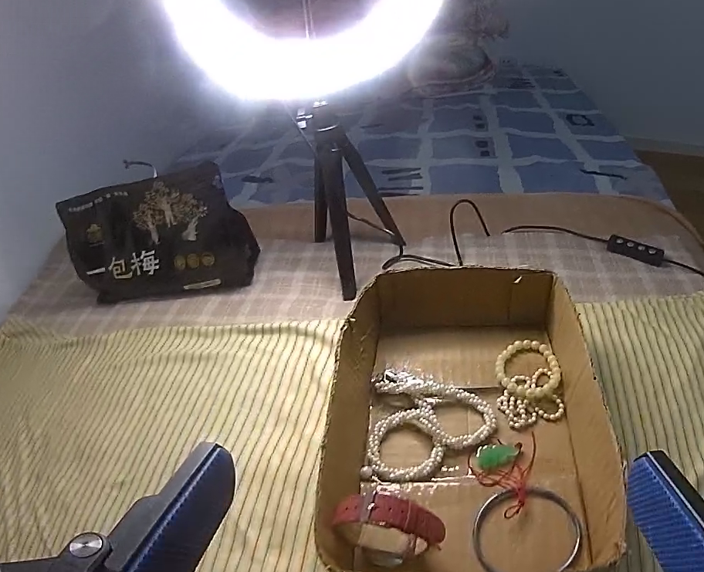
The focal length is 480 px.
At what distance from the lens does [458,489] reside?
29.7cm

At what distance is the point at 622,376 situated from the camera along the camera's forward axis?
0.347 metres

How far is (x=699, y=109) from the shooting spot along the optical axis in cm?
138.0

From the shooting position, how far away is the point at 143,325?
518 millimetres

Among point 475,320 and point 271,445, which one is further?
point 475,320

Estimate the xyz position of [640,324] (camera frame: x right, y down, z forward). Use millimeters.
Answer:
(270, 35, 388)

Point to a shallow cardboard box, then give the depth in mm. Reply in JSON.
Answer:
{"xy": [587, 383], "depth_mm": 297}

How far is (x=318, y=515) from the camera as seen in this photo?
242mm

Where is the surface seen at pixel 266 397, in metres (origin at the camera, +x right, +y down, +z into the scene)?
(-0.076, 0.096, 0.405)

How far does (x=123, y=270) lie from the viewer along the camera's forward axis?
0.539 meters

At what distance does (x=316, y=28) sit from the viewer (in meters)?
0.391

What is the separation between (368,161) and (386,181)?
0.103 m

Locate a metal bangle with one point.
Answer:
[528,533]

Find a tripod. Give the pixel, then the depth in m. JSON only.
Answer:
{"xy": [339, 236], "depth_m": 0.500}

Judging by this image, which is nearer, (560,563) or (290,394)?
(560,563)

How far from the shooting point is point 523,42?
4.672 feet

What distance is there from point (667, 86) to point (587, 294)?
1.511 meters

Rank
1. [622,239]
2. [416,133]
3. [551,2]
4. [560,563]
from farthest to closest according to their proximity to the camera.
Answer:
1. [551,2]
2. [416,133]
3. [622,239]
4. [560,563]

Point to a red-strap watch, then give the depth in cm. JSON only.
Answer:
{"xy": [393, 518], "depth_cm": 23.3}

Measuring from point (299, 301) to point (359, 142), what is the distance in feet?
1.710

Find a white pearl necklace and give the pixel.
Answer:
[424, 429]

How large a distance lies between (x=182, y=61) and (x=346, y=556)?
116.5cm
